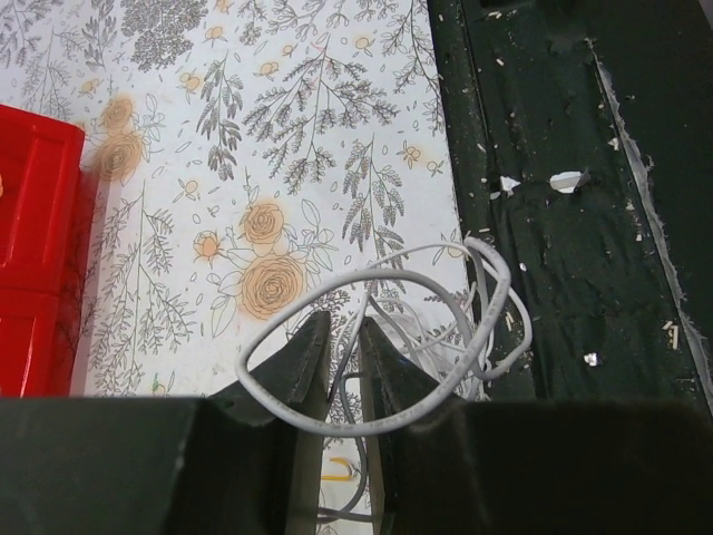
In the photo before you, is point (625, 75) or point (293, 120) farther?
point (293, 120)

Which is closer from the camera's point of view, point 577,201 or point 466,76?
point 577,201

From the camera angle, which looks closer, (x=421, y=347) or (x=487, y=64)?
(x=421, y=347)

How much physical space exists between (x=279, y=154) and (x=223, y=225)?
0.189 ft

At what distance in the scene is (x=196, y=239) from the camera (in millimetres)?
276

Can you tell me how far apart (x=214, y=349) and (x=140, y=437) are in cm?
22.7

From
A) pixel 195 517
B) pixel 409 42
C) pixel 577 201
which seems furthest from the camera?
pixel 409 42

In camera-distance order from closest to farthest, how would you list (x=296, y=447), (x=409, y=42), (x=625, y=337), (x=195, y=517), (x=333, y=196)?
1. (x=195, y=517)
2. (x=296, y=447)
3. (x=625, y=337)
4. (x=333, y=196)
5. (x=409, y=42)

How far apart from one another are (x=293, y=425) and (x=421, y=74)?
256mm

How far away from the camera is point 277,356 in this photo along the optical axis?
0.339ft

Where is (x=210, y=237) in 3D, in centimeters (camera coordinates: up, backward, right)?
(2.1, -27.3, -8.6)

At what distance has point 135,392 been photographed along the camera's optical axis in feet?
0.833

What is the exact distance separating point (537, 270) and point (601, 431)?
0.655ft

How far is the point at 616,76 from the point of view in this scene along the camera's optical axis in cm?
23.2

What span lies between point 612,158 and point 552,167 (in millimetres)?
28

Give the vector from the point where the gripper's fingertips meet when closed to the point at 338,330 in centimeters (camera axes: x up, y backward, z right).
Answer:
(-1.3, -8.2, -0.4)

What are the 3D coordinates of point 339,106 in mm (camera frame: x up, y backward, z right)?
(105, -278, -5)

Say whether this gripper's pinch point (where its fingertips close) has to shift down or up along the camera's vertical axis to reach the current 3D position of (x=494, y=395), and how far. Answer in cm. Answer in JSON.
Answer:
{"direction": "down", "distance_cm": 4.1}

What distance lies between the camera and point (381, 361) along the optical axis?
0.323 ft

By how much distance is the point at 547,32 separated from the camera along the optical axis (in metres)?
0.255

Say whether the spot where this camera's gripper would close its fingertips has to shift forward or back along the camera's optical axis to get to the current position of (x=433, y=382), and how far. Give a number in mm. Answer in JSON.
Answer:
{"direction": "back", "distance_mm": 61}

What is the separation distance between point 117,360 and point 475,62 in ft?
0.929

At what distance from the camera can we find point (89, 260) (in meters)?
0.296

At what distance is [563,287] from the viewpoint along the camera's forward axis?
0.210 metres

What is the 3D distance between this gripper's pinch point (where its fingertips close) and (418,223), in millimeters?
106

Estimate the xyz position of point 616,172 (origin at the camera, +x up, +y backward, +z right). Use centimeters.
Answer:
(5.0, -21.8, 13.6)

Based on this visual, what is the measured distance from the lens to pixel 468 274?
22.1 cm
